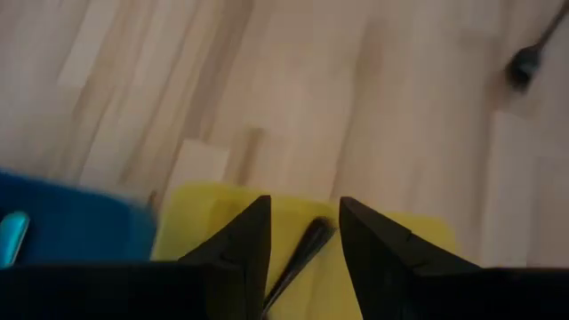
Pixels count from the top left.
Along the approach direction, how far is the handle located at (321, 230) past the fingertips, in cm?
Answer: roughly 11.2cm
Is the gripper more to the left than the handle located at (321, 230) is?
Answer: yep
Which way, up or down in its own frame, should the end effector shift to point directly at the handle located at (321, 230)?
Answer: down
